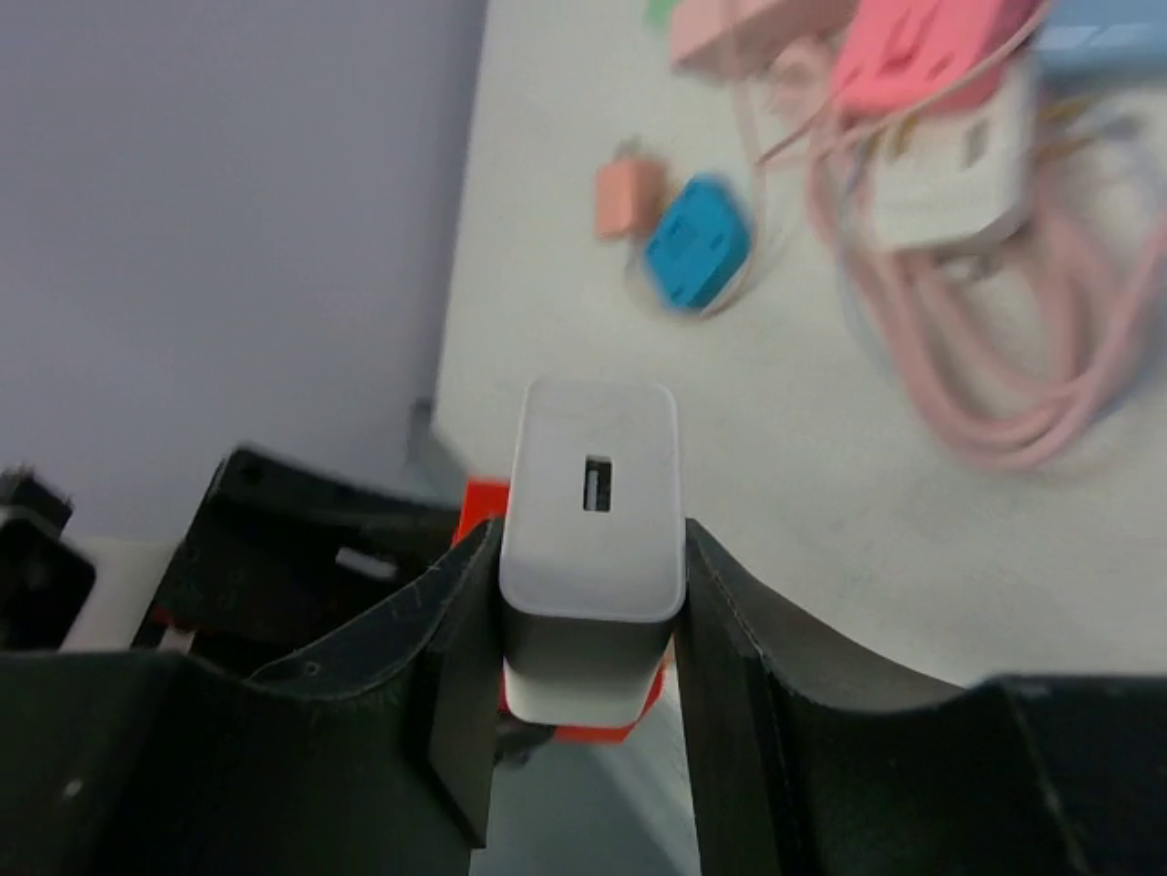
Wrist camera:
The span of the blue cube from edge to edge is 0.066 metres.
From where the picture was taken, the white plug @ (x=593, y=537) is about 0.122 metres away.
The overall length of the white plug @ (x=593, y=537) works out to 0.073 metres.
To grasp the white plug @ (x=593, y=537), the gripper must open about 0.030 metres.
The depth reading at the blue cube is 0.387 metres.
